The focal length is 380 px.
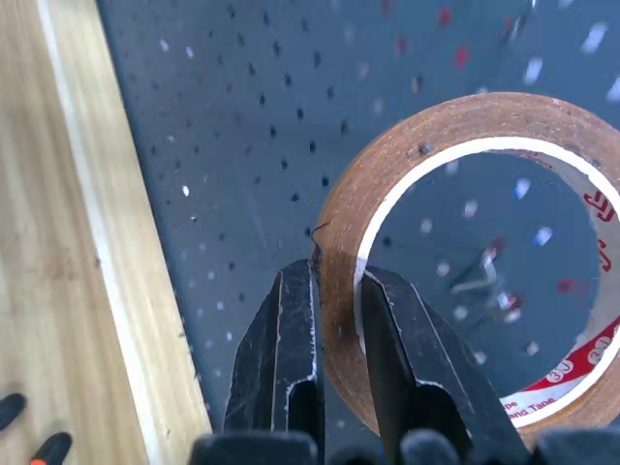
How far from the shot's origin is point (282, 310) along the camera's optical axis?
72mm

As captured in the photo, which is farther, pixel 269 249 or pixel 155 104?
pixel 155 104

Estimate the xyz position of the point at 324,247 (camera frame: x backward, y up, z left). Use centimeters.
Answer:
(-9.8, -0.4, -0.4)

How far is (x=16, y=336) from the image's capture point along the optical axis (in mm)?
223

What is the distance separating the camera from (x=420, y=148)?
0.315ft

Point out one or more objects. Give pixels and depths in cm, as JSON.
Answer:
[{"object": "tape", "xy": [417, 166], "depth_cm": 9.6}]

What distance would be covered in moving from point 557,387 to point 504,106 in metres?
0.07

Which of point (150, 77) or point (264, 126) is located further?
point (150, 77)

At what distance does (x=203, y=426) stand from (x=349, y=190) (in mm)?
277

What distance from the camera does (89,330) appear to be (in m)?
0.26

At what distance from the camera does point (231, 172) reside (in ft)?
0.91

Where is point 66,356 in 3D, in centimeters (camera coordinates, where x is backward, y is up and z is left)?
(-24.0, -7.9, 15.3)

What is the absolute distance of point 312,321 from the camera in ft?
0.23

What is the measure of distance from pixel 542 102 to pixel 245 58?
0.686 feet

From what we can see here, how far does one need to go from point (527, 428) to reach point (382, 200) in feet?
0.22

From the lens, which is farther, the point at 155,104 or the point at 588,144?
the point at 155,104

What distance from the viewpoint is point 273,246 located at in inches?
10.16

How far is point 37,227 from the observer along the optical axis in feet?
0.83
